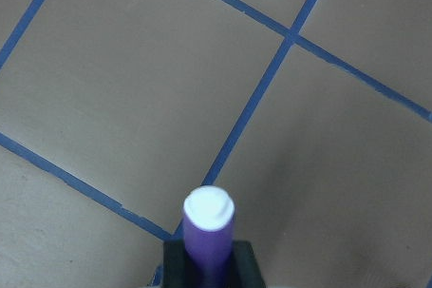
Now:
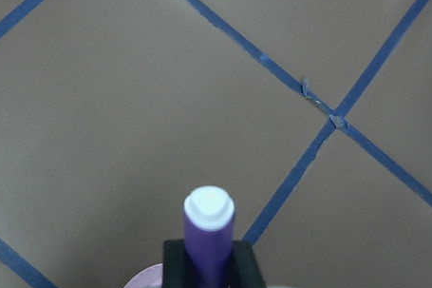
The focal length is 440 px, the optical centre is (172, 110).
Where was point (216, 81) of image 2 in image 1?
[398, 145]
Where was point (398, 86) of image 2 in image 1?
out of view
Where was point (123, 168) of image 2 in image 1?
[345, 228]
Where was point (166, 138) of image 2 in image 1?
[370, 199]
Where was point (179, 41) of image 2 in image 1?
[364, 118]
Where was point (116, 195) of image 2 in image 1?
[344, 248]
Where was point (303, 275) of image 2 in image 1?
out of view
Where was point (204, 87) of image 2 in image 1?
[390, 152]
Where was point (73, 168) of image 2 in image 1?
[310, 235]
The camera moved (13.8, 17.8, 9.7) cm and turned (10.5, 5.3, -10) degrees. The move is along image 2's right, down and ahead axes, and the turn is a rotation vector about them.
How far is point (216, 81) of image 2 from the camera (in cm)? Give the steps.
Match in image 1: (398, 145)
Lens distortion: small
Corrected for the turn = (398, 145) rotated by (-10.5, -5.3, 10) degrees = (340, 260)
Shift in y = 260 - 81 = 179 px
Pixels from centre = 260 - 110 = 150 px
Depth = (focal length × move down - pixels from centre × move ahead) / shift = (440 × 17.8 - 150 × 9.7) / 179 = (7832 - 1455) / 179 = 6377 / 179 = 35.6 cm
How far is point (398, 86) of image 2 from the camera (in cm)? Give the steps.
Match in image 1: out of view, so can't triangulate
Depth by eye ≈ 38.6 cm
